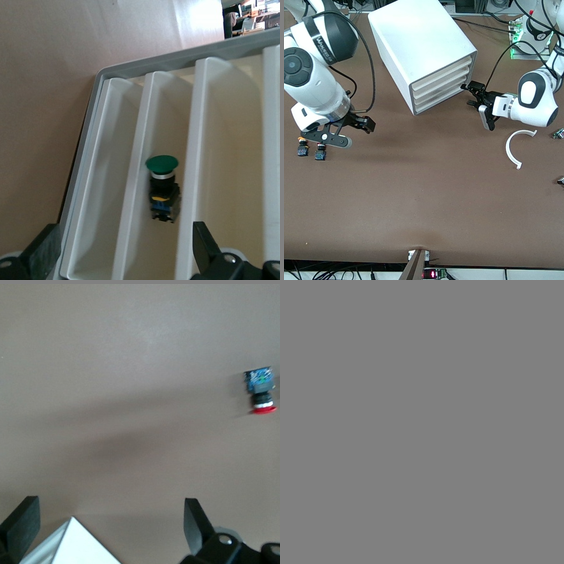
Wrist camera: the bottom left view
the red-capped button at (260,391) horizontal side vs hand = right
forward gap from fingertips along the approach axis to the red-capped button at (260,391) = 25.9 centimetres
